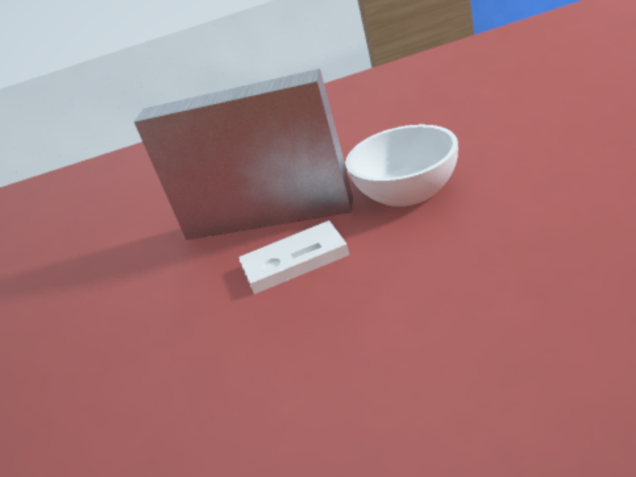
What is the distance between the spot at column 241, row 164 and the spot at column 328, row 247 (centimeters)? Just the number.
11.7
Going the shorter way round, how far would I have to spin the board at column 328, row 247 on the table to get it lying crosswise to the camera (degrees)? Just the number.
19
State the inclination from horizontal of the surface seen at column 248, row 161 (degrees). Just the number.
90
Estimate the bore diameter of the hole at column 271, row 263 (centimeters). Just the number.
1.6
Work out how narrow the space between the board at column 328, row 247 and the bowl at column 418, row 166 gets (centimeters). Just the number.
4.1
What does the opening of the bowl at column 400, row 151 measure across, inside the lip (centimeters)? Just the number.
9.5
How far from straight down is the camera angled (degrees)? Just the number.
58
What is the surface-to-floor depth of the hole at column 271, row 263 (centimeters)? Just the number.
0.4
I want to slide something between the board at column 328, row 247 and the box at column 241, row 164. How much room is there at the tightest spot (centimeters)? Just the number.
2.6
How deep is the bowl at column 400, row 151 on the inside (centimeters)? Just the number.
3.6
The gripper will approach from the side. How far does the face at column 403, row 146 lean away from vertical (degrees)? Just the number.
23
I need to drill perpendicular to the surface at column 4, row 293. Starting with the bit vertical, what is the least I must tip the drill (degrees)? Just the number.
0
